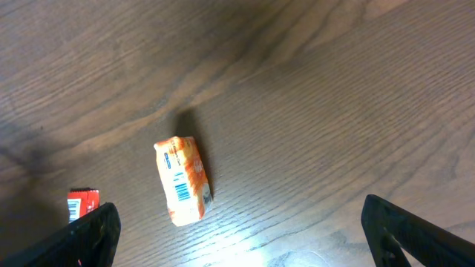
Would the red packet at (83, 197) survive a crop that discards the right half of the image?

yes

Which way should the gripper drift, right or left, to steer clear of the red packet at (83, 197)?

right

